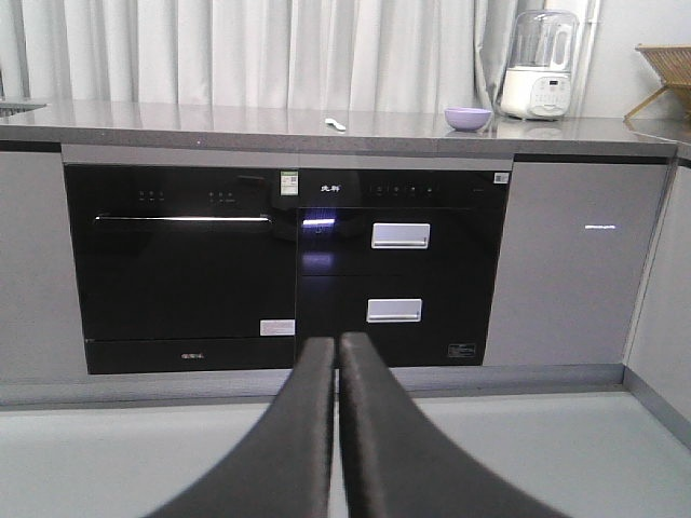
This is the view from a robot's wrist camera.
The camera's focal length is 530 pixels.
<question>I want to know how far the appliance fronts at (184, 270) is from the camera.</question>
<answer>1.47 metres.</answer>
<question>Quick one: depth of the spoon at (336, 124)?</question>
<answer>1.51 metres.</answer>
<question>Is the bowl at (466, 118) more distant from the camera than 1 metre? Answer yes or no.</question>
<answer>Yes.</answer>
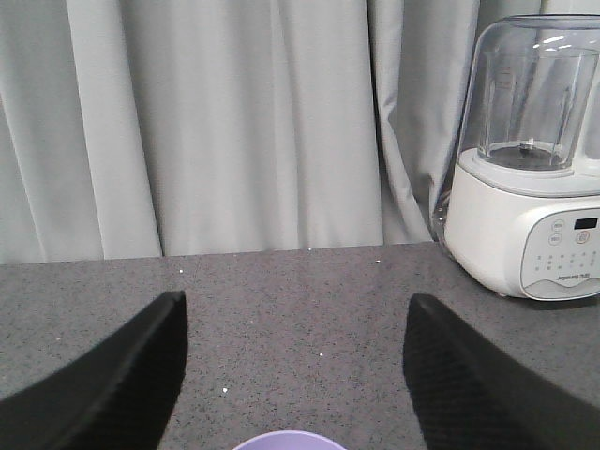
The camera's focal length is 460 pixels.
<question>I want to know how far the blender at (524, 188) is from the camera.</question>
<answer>0.58 metres.</answer>
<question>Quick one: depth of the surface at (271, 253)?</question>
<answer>0.80 metres.</answer>
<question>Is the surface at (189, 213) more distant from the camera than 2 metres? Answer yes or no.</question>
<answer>No.</answer>
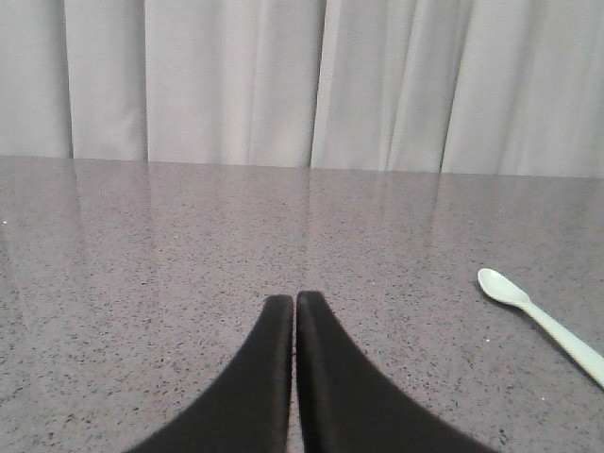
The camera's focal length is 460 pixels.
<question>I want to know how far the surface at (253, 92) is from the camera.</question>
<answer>0.75 metres.</answer>
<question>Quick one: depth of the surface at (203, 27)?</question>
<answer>0.72 metres.</answer>
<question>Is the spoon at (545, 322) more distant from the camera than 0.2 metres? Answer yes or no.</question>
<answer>Yes.</answer>
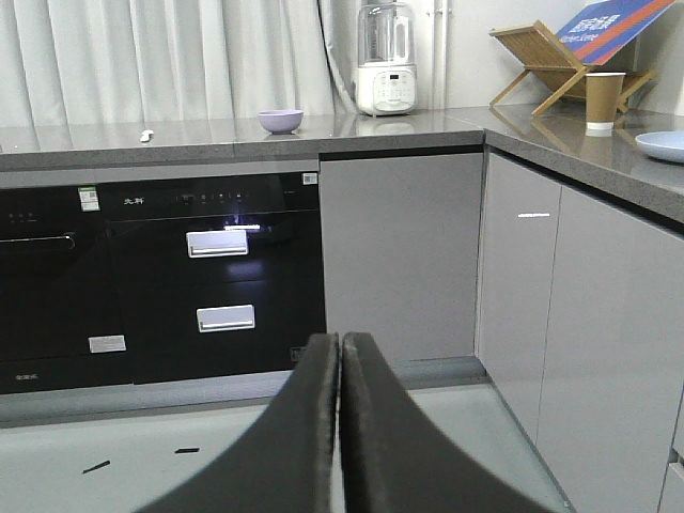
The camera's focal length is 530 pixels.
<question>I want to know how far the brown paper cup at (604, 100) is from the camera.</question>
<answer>1.28 metres.</answer>
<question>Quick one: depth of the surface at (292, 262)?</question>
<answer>1.55 metres.</answer>
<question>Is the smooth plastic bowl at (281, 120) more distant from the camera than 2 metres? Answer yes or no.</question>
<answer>No.</answer>
